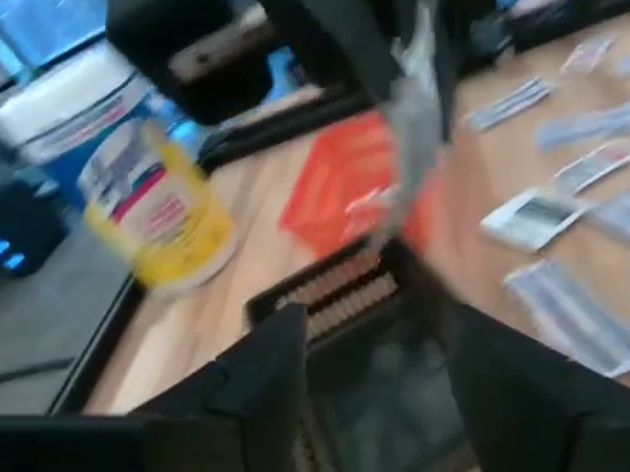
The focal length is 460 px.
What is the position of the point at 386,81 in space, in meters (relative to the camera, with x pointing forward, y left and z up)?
(0.125, -0.019, 0.042)

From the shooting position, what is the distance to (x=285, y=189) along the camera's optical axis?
53.5 cm

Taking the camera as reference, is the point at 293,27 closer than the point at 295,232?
Yes

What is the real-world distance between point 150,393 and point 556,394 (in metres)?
0.36

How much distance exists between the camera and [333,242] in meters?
0.36

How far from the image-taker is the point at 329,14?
13.0 centimetres

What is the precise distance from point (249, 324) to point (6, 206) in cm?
366.3

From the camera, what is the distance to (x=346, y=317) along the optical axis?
1.066ft

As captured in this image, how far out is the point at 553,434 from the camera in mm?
61

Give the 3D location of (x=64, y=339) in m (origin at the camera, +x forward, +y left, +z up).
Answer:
(2.391, 1.280, -0.529)

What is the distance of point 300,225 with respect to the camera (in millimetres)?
357

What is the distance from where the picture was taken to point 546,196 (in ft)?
1.09

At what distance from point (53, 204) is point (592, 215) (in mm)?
3970

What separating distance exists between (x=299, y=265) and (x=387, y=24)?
29.3 centimetres

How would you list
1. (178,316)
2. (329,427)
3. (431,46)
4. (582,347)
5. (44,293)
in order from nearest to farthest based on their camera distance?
(431,46)
(582,347)
(329,427)
(178,316)
(44,293)

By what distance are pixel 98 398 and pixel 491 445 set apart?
0.40 m

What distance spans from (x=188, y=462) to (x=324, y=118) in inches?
23.97

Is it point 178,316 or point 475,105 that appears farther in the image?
point 475,105

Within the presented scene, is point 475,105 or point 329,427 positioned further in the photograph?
point 475,105

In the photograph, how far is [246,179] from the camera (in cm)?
60.4

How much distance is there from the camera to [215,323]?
402 mm

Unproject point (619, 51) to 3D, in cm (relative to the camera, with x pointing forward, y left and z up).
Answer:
(43.7, -29.8, 18.0)

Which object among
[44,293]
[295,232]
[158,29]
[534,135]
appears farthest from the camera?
[44,293]
